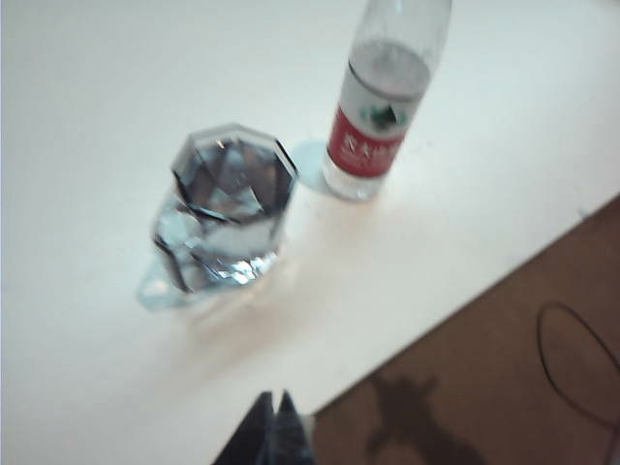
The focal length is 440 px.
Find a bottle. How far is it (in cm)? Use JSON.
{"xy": [394, 55], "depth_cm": 30.3}
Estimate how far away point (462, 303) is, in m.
0.388
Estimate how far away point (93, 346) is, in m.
0.313
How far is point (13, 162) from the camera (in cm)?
37.9
